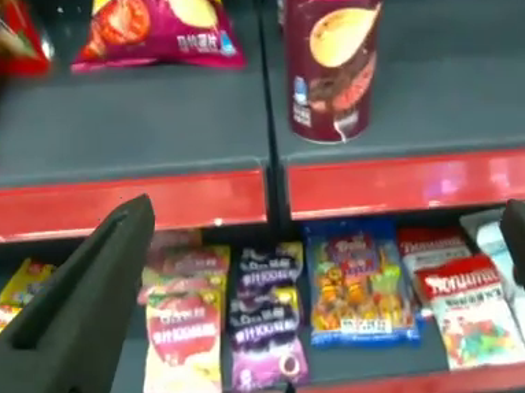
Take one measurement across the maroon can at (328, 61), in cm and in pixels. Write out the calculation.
Real size: about 6.3 cm
Edges: (287, 61), (376, 61)
Apparent size = 376 - 287 = 89 px
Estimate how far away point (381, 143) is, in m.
0.346
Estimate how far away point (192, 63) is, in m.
0.448
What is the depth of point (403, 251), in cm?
76.2
